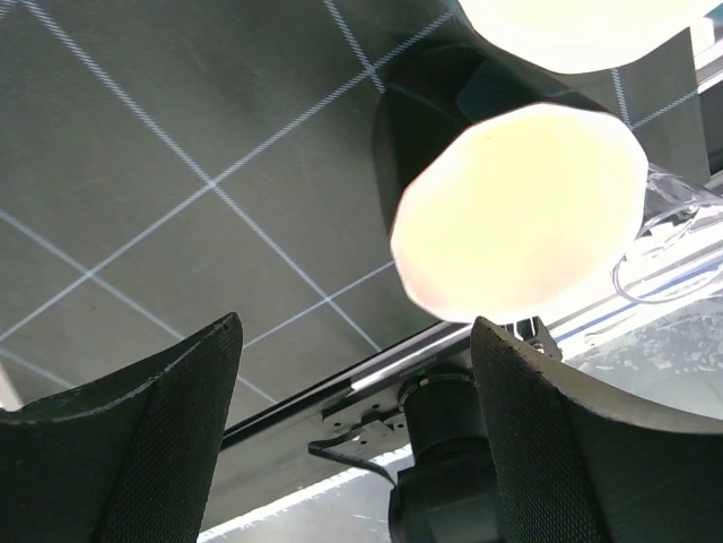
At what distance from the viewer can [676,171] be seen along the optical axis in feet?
0.88

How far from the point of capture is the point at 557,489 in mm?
84

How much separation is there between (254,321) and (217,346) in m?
0.19

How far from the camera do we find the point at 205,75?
20.7 centimetres

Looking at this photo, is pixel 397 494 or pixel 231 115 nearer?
pixel 231 115

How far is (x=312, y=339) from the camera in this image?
0.33 metres

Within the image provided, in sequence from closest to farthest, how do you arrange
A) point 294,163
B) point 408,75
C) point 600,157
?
point 600,157, point 408,75, point 294,163

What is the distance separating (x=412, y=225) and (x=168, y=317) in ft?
0.73

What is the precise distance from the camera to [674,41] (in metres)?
0.22

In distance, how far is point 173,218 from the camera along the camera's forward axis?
0.25 m

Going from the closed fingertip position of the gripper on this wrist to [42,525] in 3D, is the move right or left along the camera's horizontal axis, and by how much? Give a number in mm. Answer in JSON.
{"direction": "left", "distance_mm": 42}

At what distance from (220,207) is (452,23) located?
6.04 inches

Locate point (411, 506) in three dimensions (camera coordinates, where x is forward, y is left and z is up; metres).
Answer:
(0.262, -0.029, -0.140)

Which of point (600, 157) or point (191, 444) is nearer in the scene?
point (191, 444)

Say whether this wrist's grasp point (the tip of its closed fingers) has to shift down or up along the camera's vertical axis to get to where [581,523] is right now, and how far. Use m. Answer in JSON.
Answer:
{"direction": "down", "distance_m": 0.026}

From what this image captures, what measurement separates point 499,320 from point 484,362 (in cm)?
3.3

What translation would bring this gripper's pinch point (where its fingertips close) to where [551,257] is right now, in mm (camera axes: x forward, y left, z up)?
(7, -70, 23)

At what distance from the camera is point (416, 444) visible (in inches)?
12.75

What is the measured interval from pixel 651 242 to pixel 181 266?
0.31m

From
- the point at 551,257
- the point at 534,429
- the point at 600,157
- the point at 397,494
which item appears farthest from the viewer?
the point at 397,494

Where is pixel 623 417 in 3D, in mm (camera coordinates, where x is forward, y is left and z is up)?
(68, -40, -23)

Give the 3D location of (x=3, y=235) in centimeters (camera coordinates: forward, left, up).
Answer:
(24.9, 20.4, 2.0)

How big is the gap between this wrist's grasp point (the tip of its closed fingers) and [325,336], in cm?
18.2

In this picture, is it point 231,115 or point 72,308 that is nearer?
point 231,115

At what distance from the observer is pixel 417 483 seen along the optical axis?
0.27 meters

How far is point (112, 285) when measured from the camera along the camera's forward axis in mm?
279

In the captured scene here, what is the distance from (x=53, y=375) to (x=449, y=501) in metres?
0.29
